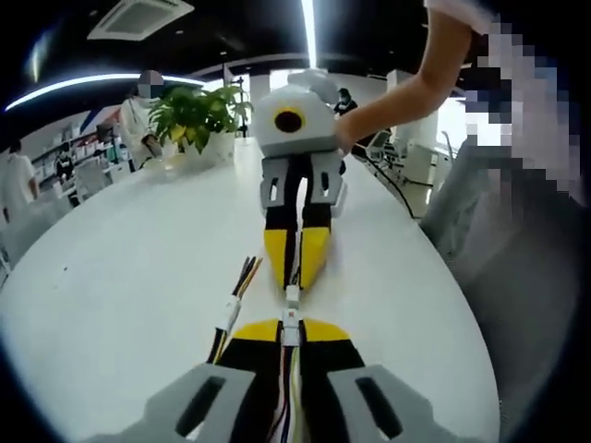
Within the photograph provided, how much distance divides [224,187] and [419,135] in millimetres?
4657

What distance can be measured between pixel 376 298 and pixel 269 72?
566.1 centimetres

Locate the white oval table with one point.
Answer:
[111,305]

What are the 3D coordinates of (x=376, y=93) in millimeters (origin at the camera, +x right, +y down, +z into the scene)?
(2134, -3495, 3824)

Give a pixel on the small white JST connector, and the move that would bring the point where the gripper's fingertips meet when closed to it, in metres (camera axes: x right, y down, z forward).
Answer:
[291, 328], offset (0.001, 0.010, -0.017)

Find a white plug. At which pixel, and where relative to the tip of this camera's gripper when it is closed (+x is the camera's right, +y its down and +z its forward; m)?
[231,309], offset (-0.052, 0.020, 0.028)

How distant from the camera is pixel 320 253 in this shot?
168 millimetres

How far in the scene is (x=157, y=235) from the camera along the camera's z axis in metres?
0.252

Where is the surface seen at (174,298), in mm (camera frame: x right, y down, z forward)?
(-117, 69, 156)

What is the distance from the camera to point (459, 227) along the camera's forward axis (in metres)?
0.196

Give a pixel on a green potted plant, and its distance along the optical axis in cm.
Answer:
[192, 113], 47.2 cm

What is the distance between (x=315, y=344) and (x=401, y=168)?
4.033 m

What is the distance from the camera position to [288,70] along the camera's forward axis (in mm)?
3825

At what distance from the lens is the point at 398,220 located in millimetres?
286

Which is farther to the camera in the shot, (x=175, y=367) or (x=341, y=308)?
(x=341, y=308)

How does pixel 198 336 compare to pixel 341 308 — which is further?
pixel 341 308

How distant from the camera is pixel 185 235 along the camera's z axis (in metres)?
0.253

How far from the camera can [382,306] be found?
15.1cm

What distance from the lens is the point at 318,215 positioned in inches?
6.99

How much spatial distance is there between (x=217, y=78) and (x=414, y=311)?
610.3cm
